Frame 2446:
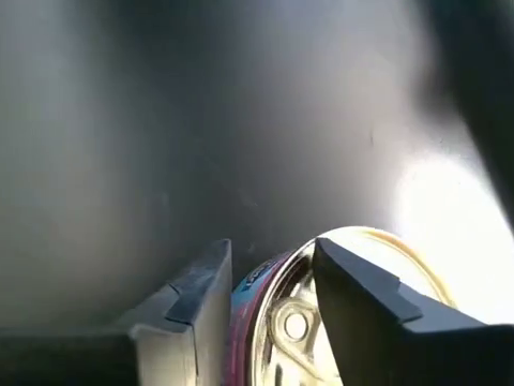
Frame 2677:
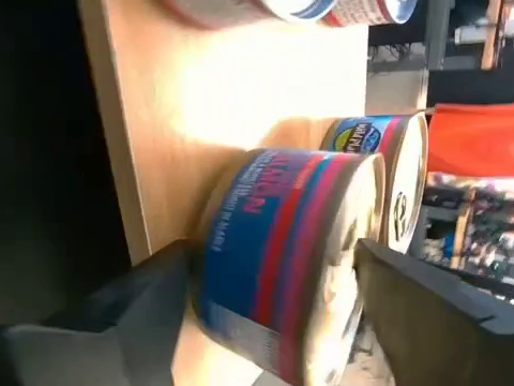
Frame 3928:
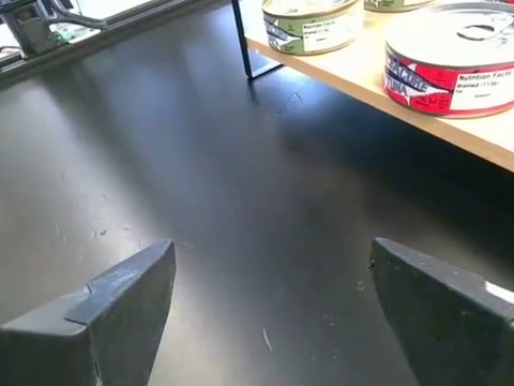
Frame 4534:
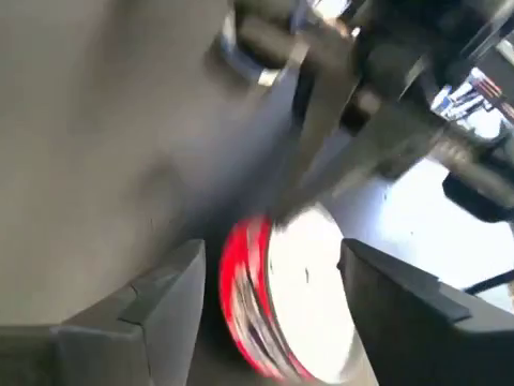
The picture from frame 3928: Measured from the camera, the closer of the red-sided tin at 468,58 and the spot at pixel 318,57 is the red-sided tin at 468,58.
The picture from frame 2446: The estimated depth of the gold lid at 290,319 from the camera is 104 mm.
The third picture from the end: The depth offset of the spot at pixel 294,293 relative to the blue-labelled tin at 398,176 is -90 mm.
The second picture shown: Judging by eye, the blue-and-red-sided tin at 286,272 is 99 mm from the camera.
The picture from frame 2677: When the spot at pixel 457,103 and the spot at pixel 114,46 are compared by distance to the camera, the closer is the spot at pixel 114,46.
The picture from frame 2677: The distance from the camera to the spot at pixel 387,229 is 183 mm.
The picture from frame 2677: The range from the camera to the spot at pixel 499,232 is 3490 mm.
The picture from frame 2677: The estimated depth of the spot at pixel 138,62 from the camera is 101 mm.
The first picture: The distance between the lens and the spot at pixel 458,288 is 196 mm.
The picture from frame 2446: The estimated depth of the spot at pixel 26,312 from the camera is 113 mm.
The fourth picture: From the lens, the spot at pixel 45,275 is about 146 mm away.
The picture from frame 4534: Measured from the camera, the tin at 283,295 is 151 mm away.
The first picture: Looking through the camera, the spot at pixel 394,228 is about 189 mm away.
